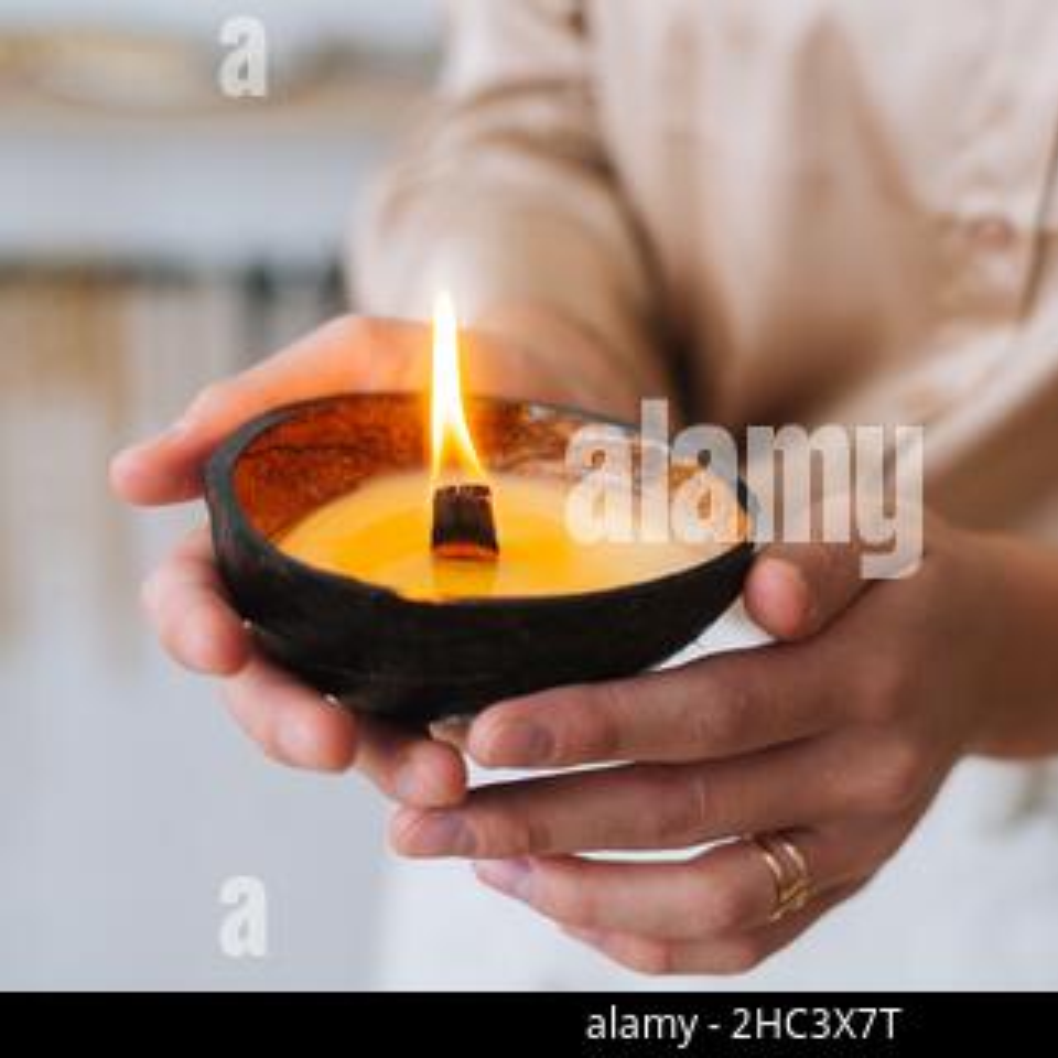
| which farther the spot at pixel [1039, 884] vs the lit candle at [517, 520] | The spot at pixel [1039, 884] |
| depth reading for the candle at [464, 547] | 0.542 metres |
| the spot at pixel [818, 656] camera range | 0.584 metres |
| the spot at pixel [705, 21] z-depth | 0.813 metres |
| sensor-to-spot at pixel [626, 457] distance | 0.589 metres |
